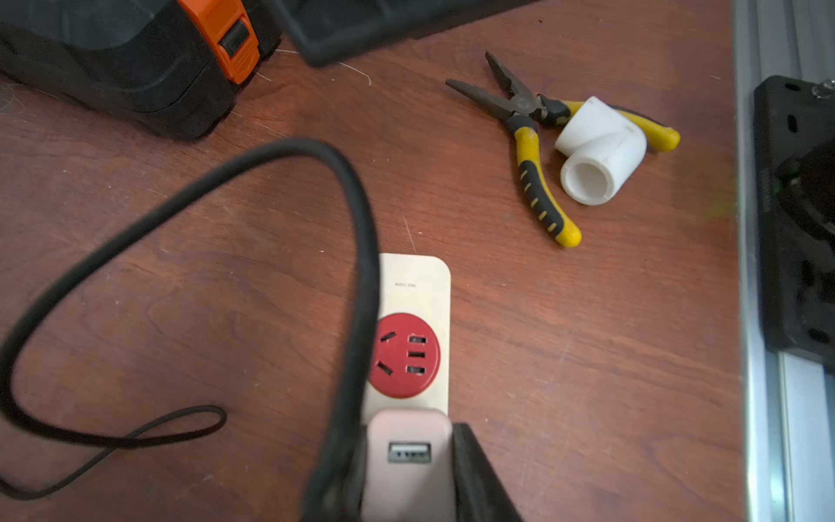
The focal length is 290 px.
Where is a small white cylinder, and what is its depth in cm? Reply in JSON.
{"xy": [601, 142], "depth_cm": 15.9}
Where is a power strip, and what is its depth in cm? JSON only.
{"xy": [415, 285], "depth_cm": 15.6}
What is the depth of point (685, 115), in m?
0.20
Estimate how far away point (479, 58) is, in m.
0.21
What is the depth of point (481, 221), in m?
0.17
